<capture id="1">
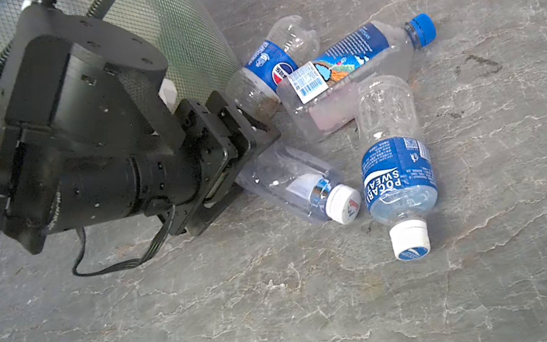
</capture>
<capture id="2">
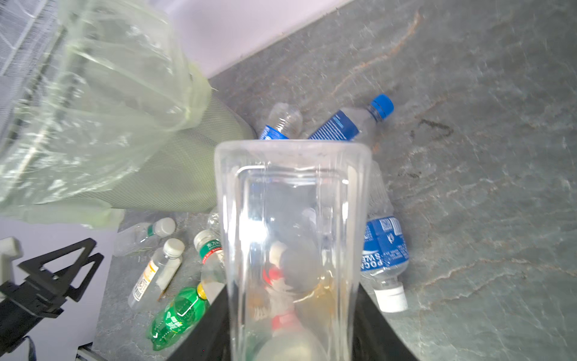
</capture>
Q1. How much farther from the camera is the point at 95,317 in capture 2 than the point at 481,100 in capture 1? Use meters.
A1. 0.238 m

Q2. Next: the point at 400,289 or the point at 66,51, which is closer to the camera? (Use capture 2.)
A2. The point at 66,51

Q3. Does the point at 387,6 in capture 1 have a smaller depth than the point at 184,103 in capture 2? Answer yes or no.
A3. No

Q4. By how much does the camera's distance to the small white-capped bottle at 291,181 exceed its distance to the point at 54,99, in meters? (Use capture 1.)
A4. 0.128 m

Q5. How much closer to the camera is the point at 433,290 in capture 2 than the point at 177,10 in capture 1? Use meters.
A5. 0.206 m

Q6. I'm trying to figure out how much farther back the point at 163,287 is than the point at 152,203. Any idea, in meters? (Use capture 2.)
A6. 0.140 m

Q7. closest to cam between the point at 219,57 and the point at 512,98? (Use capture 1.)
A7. The point at 512,98

